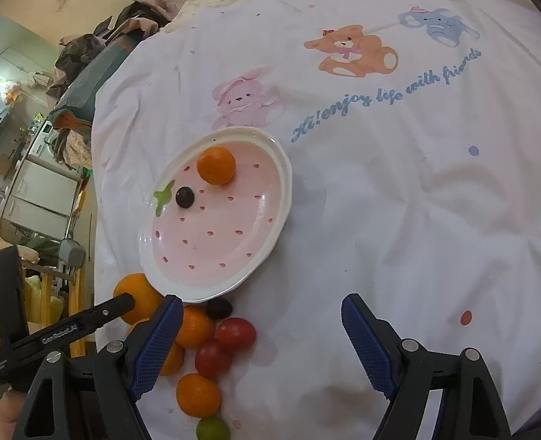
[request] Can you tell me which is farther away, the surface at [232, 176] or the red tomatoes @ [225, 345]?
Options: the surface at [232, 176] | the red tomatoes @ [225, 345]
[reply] the surface at [232, 176]
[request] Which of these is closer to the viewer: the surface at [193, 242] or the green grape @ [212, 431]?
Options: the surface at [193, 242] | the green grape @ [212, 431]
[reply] the green grape @ [212, 431]
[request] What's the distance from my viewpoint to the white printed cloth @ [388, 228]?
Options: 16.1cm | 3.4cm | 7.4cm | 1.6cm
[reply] 16.1cm
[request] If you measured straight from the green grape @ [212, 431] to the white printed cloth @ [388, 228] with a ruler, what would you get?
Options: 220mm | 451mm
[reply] 220mm
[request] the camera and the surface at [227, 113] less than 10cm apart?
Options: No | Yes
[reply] No
